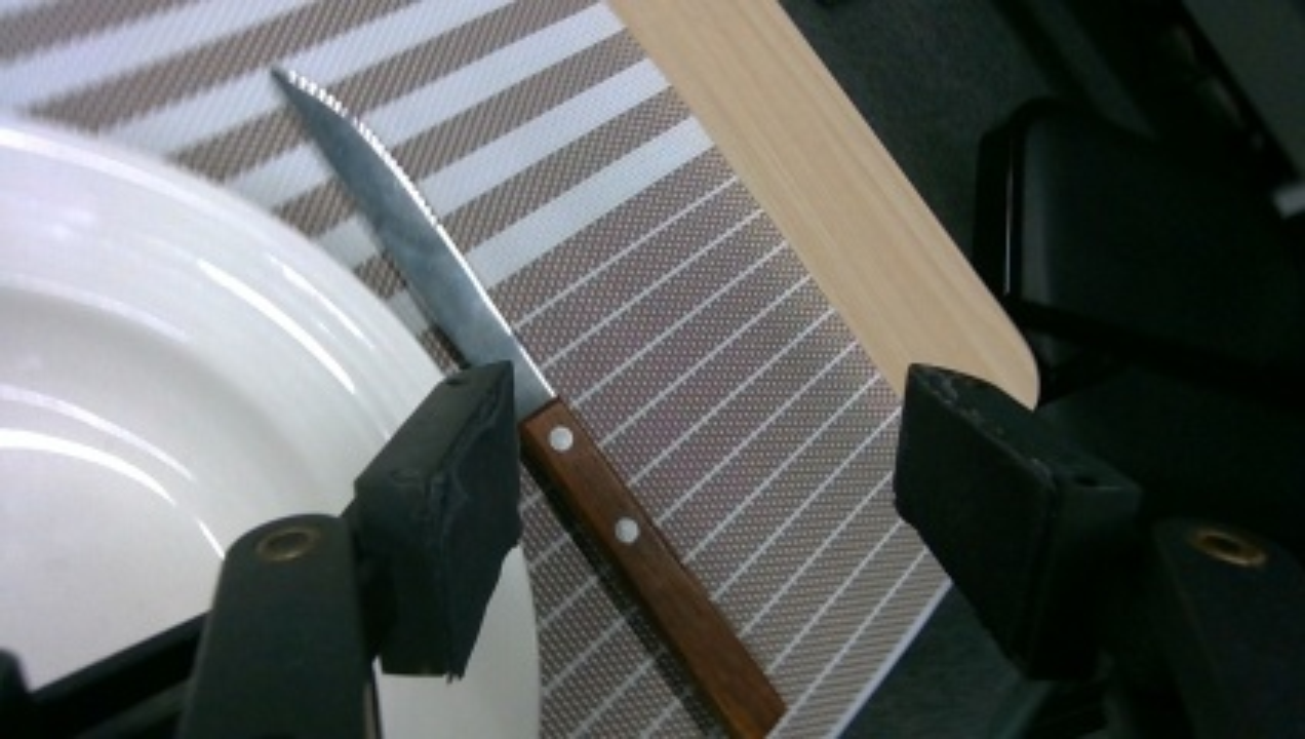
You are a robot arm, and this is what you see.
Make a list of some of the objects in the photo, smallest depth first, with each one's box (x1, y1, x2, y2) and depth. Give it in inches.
white plate: [0, 117, 539, 736]; 5.1 in
knife with wooden handle: [274, 71, 785, 736]; 6.4 in
striped placemat: [0, 0, 942, 736]; 7.5 in
black chair: [973, 102, 1305, 557]; 24.0 in

